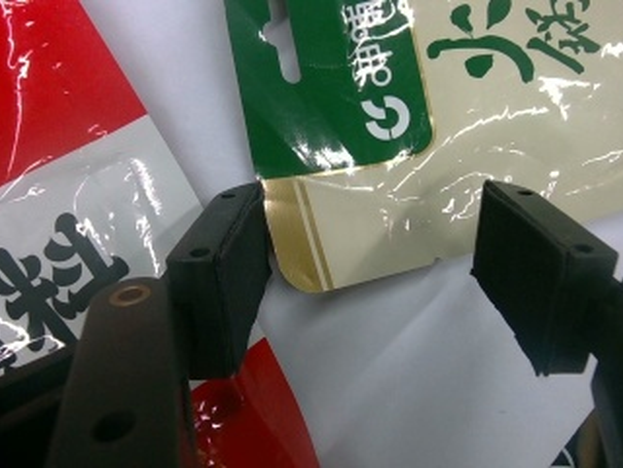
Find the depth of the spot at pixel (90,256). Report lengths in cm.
10 centimetres
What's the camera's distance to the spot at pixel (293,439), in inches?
4 inches
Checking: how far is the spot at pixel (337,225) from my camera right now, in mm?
106 millimetres
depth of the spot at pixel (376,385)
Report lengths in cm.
11 centimetres
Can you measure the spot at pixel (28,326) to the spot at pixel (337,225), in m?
0.07 metres
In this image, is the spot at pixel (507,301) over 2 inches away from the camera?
yes
